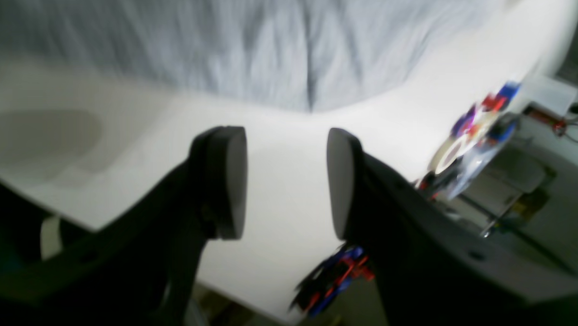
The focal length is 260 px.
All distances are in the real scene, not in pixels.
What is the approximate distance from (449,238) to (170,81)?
0.534ft

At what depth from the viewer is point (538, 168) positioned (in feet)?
11.88

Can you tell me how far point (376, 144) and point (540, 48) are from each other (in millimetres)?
673

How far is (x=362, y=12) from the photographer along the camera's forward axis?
223mm

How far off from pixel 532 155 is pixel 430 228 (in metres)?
4.95

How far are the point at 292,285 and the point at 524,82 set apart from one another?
34.30 inches

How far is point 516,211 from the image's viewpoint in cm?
382.3

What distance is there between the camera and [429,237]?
6.0 cm

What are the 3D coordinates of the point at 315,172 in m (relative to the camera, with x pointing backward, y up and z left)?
(-0.336, -0.013, -0.033)

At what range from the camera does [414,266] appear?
65 millimetres

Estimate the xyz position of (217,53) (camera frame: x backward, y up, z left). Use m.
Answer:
(-0.167, 0.070, 0.046)

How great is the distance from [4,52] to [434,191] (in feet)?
2.66

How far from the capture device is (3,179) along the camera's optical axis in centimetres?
13.5

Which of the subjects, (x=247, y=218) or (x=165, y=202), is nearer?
(x=165, y=202)

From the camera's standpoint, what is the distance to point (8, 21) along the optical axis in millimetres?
104

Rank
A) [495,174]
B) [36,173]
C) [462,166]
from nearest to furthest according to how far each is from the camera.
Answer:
1. [36,173]
2. [462,166]
3. [495,174]

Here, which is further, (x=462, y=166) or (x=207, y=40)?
(x=462, y=166)

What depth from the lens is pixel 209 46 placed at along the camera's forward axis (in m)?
0.16

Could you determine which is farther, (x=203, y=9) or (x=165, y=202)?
(x=203, y=9)

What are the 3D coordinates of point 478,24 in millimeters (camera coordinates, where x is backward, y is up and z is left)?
(-381, 201, -277)

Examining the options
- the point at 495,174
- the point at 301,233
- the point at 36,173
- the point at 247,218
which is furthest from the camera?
the point at 495,174

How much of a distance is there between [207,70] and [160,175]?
0.09m

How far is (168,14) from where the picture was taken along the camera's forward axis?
5.45 inches
